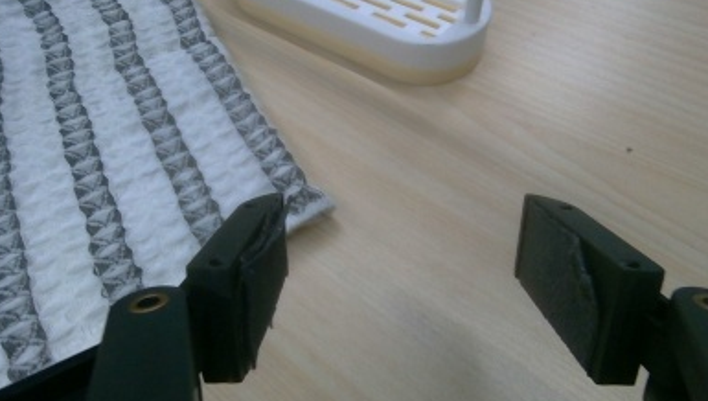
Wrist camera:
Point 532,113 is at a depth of 19 centimeters.
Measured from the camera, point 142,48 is 22 centimeters away.
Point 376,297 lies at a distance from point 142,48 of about 18 centimeters.
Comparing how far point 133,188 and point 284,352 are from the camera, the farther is point 133,188.
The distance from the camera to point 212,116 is 19 centimeters.
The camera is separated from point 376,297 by 15 centimeters.
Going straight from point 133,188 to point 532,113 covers 18 centimeters.
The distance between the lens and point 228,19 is 24 centimeters.
